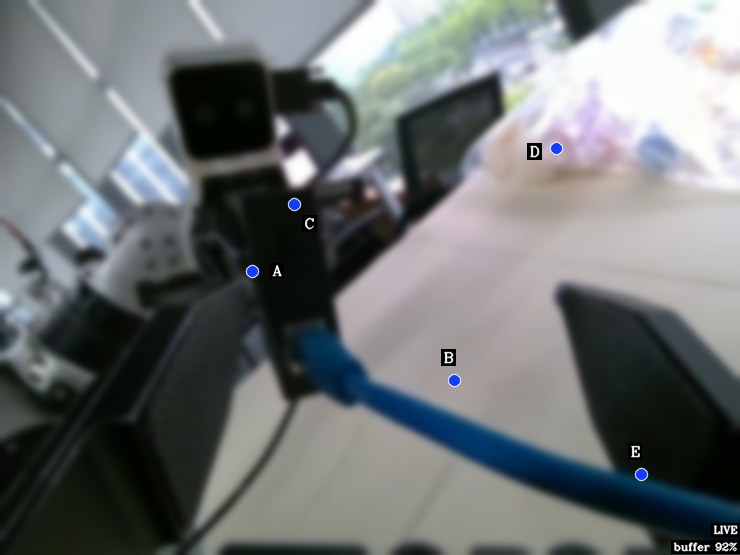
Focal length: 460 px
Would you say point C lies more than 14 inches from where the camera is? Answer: no
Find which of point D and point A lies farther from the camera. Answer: point D
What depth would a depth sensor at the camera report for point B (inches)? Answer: 13.9 inches
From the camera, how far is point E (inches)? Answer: 2.9 inches
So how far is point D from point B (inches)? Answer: 12.2 inches
